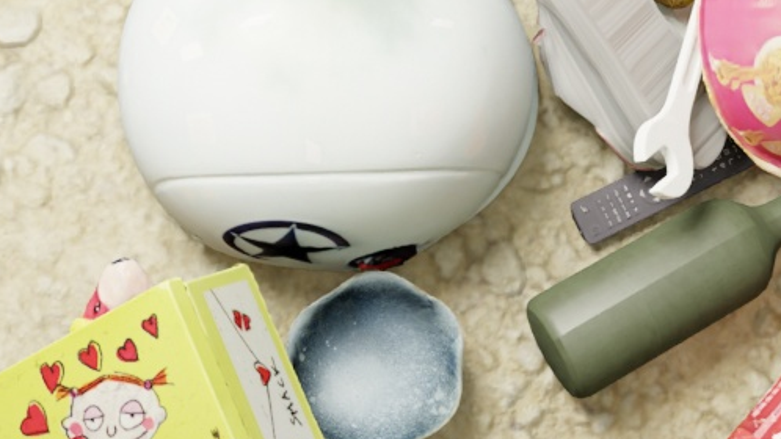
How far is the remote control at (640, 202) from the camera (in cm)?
96.5
